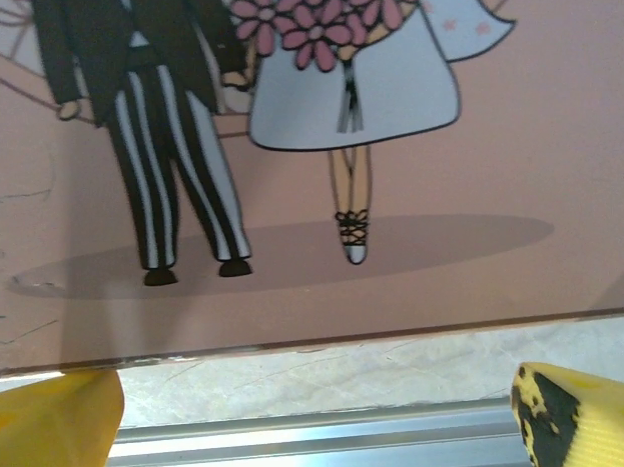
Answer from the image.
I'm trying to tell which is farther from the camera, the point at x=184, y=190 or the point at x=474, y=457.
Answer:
the point at x=474, y=457
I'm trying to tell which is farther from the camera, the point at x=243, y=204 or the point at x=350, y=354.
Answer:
the point at x=350, y=354
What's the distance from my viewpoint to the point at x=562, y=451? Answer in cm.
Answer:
7.6 cm
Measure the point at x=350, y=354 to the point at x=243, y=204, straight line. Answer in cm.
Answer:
13.4 cm
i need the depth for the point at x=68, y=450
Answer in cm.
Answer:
7.5 cm
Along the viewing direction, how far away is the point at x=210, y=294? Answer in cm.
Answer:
7.7 cm
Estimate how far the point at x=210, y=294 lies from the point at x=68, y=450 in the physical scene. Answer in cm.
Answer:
4.1 cm
